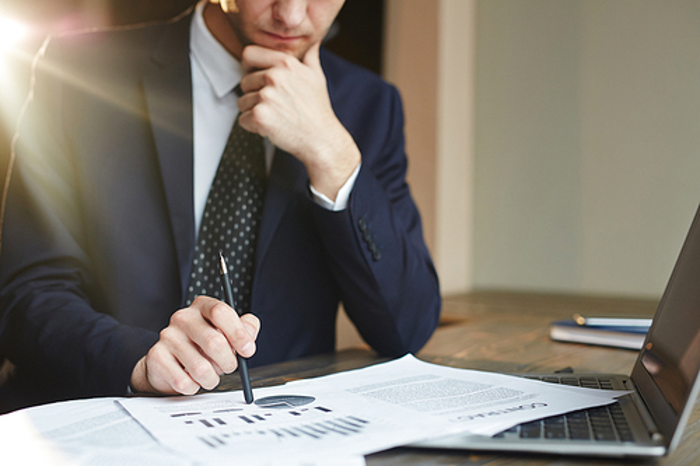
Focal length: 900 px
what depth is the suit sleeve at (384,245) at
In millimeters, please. 1084 mm
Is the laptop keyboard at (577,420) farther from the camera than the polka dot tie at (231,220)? no
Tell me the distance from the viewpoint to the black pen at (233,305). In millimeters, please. 831 mm
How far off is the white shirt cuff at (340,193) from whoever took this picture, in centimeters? 105.8 cm
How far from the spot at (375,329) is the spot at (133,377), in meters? 0.330 m
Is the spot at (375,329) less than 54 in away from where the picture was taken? yes
